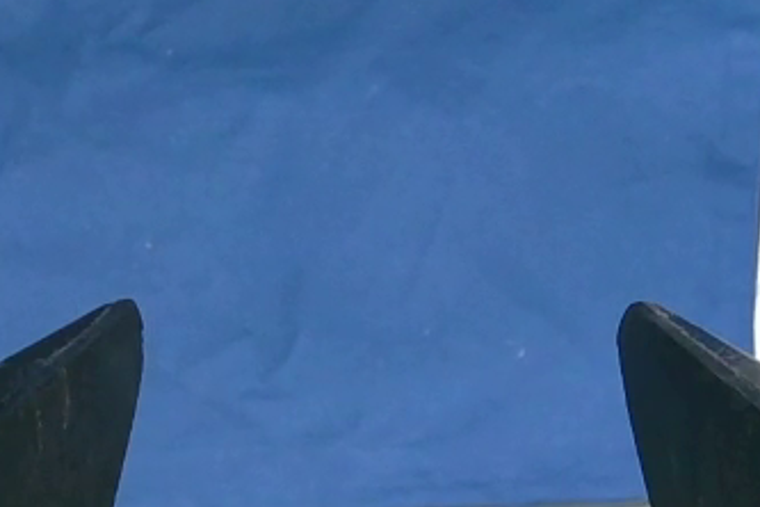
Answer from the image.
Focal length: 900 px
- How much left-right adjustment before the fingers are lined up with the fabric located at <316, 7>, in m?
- Probably 0.022 m left.
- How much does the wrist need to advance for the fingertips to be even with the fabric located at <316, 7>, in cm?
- Around 15.9 cm forward.
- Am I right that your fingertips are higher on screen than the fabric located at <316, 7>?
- No.
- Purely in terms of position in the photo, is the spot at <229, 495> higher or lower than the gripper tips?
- The spot at <229, 495> is lower in the photo.
